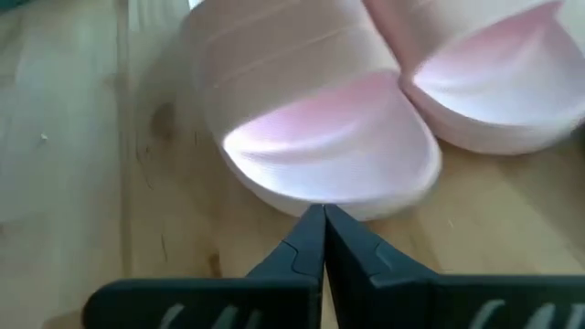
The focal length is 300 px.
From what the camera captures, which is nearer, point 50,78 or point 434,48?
point 434,48

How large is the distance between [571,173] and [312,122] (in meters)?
0.129

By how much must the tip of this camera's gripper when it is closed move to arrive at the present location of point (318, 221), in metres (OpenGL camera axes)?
(-0.004, 0.002, 0.022)

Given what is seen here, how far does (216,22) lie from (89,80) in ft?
0.467

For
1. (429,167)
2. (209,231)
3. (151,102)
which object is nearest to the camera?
(429,167)

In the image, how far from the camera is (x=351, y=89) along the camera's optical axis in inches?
5.44

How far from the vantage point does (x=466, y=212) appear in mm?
141

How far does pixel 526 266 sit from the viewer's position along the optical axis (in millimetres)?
126

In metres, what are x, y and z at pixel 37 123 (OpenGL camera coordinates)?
(-0.183, 0.029, -0.207)

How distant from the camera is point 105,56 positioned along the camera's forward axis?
234 millimetres

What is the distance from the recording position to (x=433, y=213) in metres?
0.142

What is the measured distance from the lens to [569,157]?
0.147 meters

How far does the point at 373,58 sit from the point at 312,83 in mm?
31

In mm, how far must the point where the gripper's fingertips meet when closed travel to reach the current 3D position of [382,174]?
37

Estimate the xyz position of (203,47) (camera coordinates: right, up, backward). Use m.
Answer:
(-0.046, 0.057, -0.143)

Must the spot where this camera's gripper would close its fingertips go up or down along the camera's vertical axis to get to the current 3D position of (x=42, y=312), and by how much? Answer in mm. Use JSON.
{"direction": "down", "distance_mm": 53}

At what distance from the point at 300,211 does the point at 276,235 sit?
0.071 feet

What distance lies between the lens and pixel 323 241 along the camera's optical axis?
0.075 meters

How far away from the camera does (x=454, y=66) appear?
0.154 meters

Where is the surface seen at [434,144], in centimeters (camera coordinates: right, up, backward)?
(6.1, 0.9, -13.2)

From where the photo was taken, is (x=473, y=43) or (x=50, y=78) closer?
(x=473, y=43)

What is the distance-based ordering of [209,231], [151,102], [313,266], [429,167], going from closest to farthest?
[313,266] < [429,167] < [209,231] < [151,102]

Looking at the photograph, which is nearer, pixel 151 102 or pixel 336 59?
pixel 336 59

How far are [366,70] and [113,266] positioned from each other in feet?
0.513

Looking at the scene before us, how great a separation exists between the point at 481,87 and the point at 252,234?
13.7cm

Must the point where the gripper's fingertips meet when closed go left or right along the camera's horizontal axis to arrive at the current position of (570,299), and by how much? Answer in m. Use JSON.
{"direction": "right", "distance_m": 0.022}

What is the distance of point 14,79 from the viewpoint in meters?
0.234
